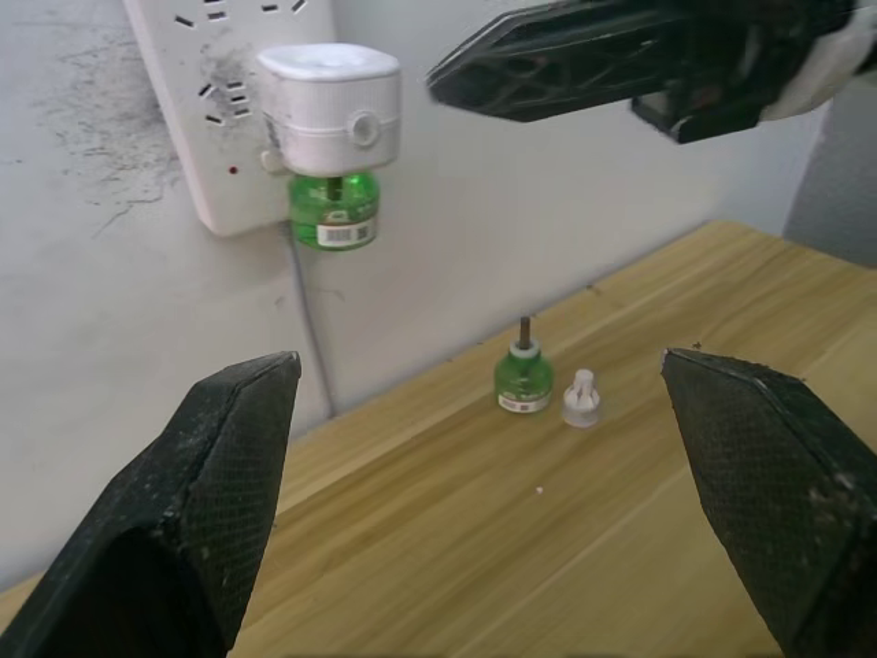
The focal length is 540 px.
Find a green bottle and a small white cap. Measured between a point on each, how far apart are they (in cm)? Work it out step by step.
Green bottle: pixel (525, 373), depth ≈ 41.0 cm
Small white cap: pixel (580, 398), depth ≈ 39.4 cm
Offset across the image ≈ 4.1 cm
Depth offset = 41.0 - 39.4 = 1.6 cm
Distance = √(offset across the image² + depth offset²) = √(4.1² + 1.6²) = 4.4 cm
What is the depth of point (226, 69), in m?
0.25
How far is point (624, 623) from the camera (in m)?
0.29
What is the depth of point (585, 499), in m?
0.35
